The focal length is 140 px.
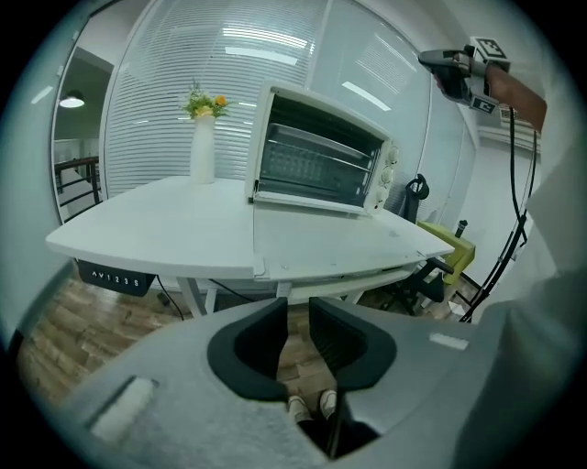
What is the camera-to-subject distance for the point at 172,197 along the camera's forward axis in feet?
0.883

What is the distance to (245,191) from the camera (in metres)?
0.287

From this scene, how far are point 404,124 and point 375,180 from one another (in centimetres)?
90.0

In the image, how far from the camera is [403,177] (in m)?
0.900

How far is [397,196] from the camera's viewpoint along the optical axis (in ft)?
3.201

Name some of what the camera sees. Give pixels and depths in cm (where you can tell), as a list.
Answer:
- lowered door (315,241)
- oven (321,151): 32.7 cm

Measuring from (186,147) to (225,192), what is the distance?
0.429 m

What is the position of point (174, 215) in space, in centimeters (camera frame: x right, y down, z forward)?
(-20.9, -2.9, 19.5)

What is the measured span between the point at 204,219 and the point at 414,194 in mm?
1297

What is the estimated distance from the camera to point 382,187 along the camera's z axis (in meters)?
0.369

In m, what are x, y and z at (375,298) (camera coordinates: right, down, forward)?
(0.806, 0.662, 1.197)

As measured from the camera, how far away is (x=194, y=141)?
14.07 inches

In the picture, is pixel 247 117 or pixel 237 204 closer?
pixel 237 204

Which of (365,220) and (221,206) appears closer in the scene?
(221,206)

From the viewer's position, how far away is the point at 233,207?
0.279 meters

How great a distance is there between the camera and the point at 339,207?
1.201ft

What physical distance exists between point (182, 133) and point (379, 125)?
0.786 metres
